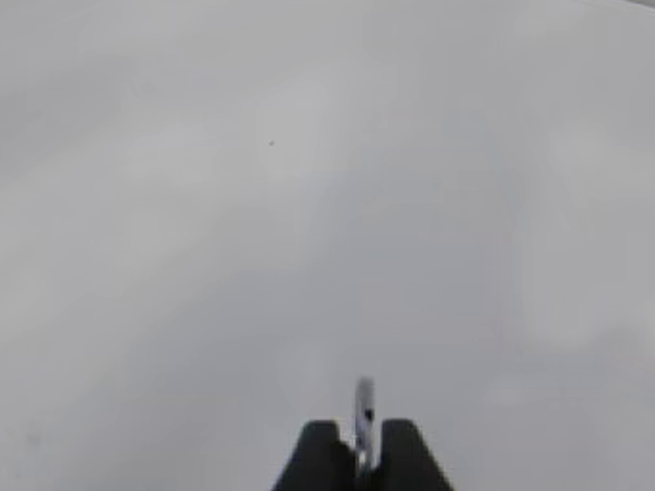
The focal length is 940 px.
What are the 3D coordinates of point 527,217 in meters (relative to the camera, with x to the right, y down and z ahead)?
(0.080, -0.011, 0.373)

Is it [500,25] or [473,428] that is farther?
[500,25]

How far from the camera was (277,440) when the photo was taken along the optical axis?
0.339 metres

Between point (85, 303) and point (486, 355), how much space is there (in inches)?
7.21

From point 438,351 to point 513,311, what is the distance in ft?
0.104

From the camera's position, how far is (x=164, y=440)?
1.164 ft

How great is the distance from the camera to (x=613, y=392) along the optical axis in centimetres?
31.0

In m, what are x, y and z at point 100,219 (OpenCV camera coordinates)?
(-0.107, -0.012, 0.453)

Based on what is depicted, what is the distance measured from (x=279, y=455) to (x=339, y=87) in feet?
0.665

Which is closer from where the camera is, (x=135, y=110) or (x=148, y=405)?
(x=148, y=405)

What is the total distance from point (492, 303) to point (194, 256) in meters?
0.139

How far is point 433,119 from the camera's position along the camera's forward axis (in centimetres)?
42.9

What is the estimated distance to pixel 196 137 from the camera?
47.4 centimetres

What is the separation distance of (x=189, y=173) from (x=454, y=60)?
138 mm

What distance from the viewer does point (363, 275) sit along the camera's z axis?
380 mm

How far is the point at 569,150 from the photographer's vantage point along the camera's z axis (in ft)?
1.280

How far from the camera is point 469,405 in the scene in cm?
32.4

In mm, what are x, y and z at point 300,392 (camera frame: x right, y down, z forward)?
(-10, 55, 350)

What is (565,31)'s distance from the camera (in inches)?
17.33

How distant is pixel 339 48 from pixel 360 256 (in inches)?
5.65
